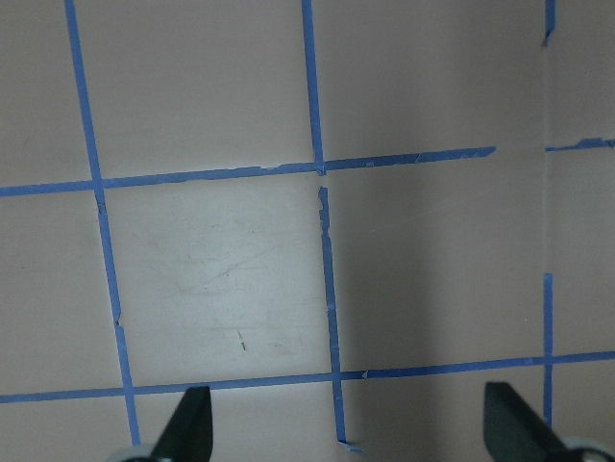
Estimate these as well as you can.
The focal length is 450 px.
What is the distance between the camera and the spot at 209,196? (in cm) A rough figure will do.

48 cm

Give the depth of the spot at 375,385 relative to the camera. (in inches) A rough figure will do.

20 in

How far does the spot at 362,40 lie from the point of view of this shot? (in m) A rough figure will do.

0.45 m

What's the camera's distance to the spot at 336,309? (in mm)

499 mm

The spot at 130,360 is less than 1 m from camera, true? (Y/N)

Y

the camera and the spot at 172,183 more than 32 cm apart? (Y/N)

Y

